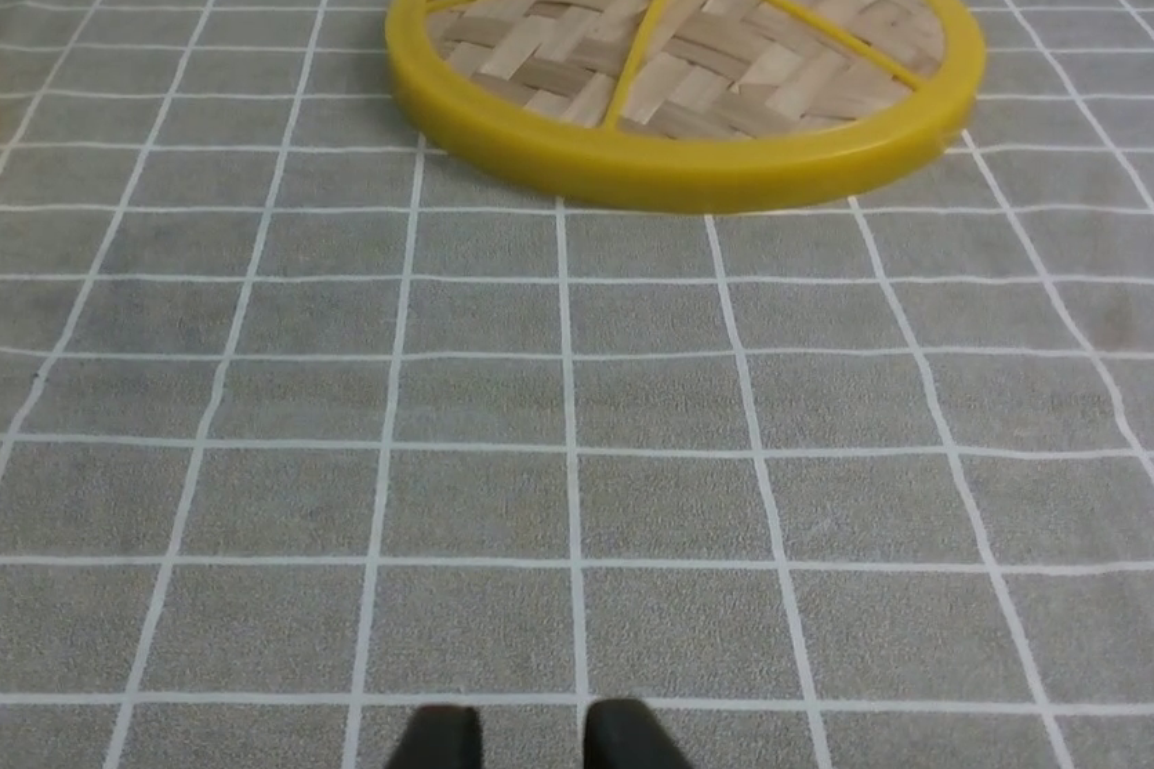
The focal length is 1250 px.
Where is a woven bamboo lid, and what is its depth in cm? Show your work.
Location: (791, 43)
Endpoints: (435, 45), (944, 45)
Size in pixels = 944 - 435 = 509 px
True size ≈ 18.7 cm
Distance = focal length · true size / size in pixels = 1250 · 18.7 / 509 = 45.9 cm
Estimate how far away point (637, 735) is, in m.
0.11
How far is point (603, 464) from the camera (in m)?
0.33
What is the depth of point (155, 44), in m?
0.52
